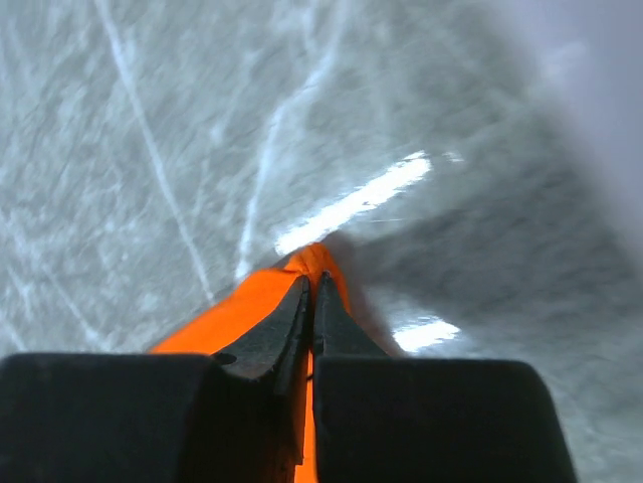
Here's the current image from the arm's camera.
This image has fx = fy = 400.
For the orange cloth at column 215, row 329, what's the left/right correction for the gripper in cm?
Left by 5.1 cm
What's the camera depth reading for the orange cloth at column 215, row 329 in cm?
19.6 cm
